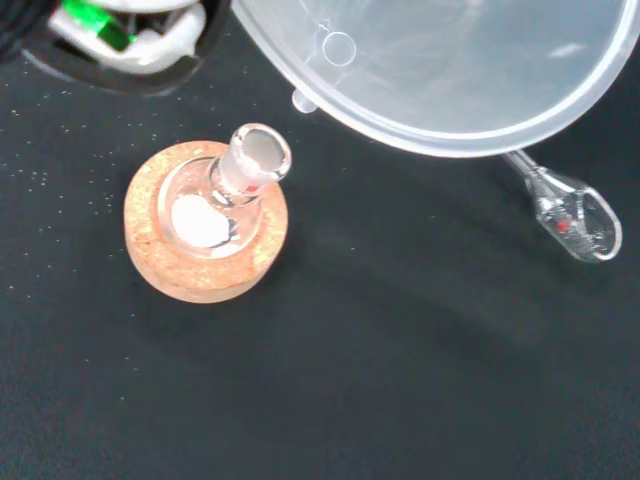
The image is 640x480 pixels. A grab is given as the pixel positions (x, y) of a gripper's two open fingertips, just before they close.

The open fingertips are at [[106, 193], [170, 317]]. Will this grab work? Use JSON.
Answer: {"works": false, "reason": "slips"}

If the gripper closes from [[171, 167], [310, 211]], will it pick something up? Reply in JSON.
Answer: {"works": true}

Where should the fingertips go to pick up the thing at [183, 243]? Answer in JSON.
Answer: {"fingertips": [[177, 141], [314, 204]]}

